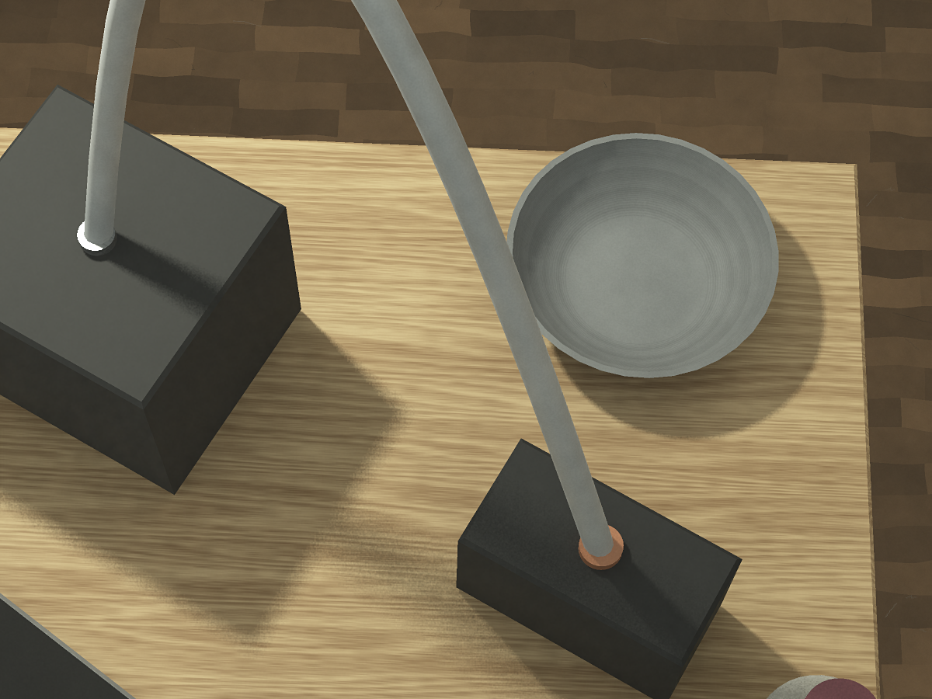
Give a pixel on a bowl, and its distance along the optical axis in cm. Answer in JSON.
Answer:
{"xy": [644, 255], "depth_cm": 94.5}

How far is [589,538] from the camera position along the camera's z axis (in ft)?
2.620

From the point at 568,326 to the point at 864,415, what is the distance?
0.469 ft

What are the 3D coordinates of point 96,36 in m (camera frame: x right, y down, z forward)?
(-0.344, -0.291, 1.838)

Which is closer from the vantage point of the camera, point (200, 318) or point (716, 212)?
point (200, 318)

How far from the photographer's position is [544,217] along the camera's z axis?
3.075 feet

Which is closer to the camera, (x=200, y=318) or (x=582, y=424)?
(x=200, y=318)

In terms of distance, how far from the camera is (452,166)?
2.126 ft

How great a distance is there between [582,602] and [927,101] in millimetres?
1133

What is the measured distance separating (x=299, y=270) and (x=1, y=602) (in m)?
0.208

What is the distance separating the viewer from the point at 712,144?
1.801 m

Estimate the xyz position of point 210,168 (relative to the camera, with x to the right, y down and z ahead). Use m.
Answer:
(-0.109, -0.077, 0.843)

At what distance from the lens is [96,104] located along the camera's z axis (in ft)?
2.486

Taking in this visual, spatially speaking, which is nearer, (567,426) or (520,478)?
(567,426)

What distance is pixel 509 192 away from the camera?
0.962 meters

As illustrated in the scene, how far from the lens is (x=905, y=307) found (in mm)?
1738

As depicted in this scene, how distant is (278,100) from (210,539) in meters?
0.978

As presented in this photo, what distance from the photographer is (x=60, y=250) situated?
82.6cm
